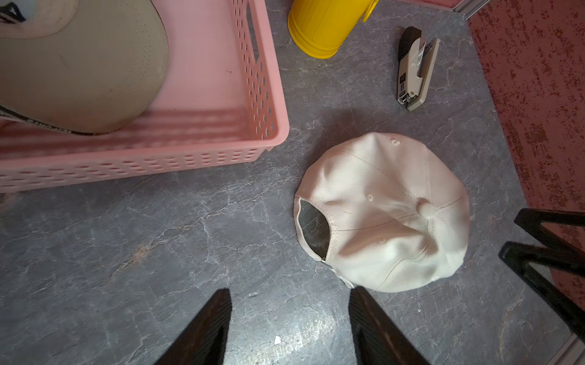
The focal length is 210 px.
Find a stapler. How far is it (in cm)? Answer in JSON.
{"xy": [417, 53], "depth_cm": 37.1}
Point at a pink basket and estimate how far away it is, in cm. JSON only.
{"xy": [216, 117], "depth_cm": 24.9}
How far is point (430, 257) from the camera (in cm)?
18.6
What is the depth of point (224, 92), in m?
0.257
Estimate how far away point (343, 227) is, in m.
0.224
